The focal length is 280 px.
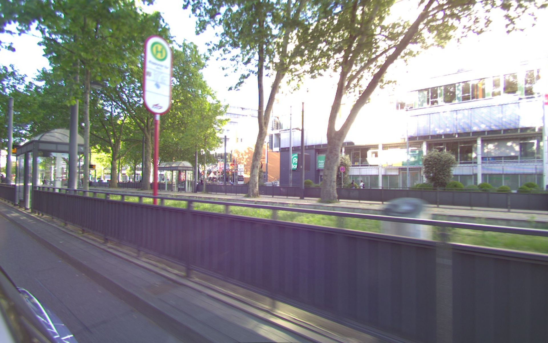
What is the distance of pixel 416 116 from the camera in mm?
35816

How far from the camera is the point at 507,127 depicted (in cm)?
3004

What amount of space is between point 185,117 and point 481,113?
32594mm

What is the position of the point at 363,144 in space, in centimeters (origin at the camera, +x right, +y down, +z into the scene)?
(1325, -355, 4027)

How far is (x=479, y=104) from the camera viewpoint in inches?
1250

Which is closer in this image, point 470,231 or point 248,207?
point 470,231

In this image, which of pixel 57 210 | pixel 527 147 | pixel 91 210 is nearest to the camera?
pixel 91 210

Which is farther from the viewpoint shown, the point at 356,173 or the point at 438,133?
the point at 356,173

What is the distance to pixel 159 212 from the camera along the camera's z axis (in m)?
9.95

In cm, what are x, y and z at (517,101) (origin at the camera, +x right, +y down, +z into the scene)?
(2565, -696, 2956)

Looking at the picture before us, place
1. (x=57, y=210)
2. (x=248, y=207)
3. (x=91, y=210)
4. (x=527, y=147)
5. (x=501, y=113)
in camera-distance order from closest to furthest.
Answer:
(x=91, y=210) < (x=57, y=210) < (x=248, y=207) < (x=501, y=113) < (x=527, y=147)

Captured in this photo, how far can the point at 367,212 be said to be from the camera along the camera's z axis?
12.2 metres

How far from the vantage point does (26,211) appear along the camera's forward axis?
10284 millimetres

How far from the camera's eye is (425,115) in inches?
1384

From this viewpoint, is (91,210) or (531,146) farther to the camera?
(531,146)

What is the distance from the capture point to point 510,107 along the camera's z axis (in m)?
29.9

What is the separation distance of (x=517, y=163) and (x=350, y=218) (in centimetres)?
3066

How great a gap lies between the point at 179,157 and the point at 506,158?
5087cm

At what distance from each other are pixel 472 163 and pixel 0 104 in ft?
157

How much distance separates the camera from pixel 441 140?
115 ft

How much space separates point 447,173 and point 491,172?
9556 mm

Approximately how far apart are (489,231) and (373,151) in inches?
1339

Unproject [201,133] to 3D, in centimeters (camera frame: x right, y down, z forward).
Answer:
(-620, -324, 2575)
